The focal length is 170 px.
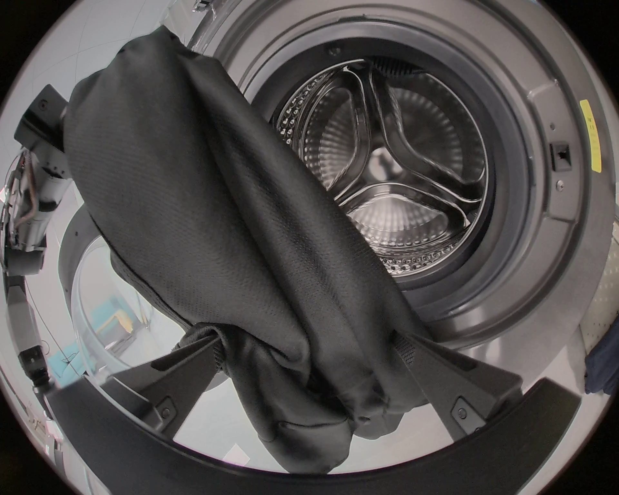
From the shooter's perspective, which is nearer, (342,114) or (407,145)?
(407,145)

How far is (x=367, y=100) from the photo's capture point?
28.6cm

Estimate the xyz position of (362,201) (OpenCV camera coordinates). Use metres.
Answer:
(0.143, -0.122, 0.433)

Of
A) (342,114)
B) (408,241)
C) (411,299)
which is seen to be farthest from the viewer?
(408,241)

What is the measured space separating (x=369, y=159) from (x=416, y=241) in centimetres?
24.0

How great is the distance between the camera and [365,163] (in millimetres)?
357

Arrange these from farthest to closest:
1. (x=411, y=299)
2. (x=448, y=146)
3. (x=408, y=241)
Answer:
(x=408, y=241)
(x=448, y=146)
(x=411, y=299)

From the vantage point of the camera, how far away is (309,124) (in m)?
0.382

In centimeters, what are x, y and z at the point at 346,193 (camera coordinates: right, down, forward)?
(10.1, -14.6, 44.0)

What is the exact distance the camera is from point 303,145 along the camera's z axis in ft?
1.358

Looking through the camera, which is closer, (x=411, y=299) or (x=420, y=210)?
(x=411, y=299)

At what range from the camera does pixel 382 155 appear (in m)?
0.334

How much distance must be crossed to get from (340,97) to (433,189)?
31.1 centimetres

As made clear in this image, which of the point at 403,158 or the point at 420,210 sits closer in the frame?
the point at 403,158

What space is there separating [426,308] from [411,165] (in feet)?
1.009

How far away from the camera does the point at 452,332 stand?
0.146m

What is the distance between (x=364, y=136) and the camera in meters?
0.326

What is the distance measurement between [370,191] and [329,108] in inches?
9.50

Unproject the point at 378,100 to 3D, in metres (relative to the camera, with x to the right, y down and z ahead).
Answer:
(0.148, -0.318, 0.274)

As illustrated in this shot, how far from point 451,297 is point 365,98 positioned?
0.410m

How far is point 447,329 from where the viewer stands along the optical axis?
0.148 m

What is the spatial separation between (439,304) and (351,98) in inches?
17.26

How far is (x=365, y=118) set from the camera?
1.007ft
